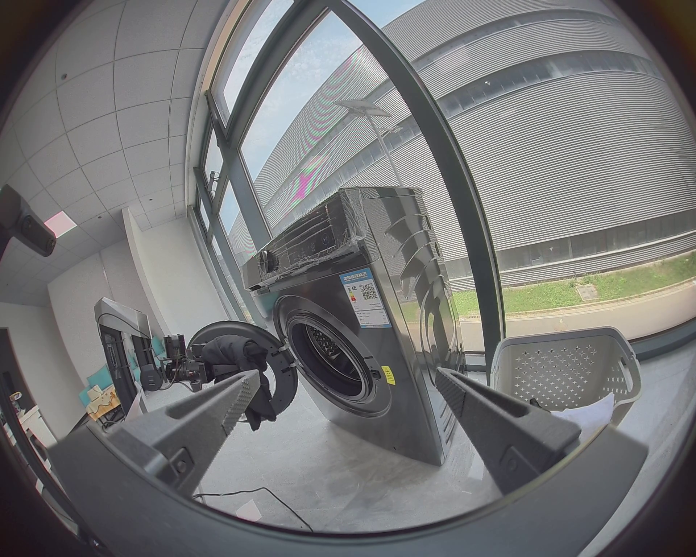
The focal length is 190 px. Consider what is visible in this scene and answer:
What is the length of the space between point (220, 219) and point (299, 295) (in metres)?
3.298

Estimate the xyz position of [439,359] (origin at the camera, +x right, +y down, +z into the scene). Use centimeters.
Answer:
(24.5, 21.9, 45.2)

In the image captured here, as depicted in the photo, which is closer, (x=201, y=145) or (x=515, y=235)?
(x=515, y=235)

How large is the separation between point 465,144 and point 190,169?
3991 mm

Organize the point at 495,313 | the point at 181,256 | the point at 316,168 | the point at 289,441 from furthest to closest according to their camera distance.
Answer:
the point at 181,256, the point at 316,168, the point at 289,441, the point at 495,313

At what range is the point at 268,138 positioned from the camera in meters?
1.195

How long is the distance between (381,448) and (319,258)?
0.815 meters

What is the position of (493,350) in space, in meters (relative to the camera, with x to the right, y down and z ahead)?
(0.576, 0.288, 0.601)

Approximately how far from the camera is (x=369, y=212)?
31.9cm

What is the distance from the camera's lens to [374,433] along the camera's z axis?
57.3 centimetres

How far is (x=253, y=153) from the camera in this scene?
4.585 ft

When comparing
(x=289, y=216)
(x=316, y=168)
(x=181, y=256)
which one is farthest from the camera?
(x=181, y=256)

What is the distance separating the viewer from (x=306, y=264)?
386 millimetres

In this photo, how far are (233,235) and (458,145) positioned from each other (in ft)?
9.620

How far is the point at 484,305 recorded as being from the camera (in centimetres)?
58.8

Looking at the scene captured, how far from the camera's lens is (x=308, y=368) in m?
0.665

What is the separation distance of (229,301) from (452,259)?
4.546 meters

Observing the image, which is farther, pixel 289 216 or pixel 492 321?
pixel 289 216

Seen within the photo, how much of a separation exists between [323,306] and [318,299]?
0.065ft

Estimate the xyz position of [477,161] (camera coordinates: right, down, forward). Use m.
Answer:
(0.486, -0.440, 0.545)

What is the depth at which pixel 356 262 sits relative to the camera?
31.5 cm

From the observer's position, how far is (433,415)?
398 mm

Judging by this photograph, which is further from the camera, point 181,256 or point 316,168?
point 181,256
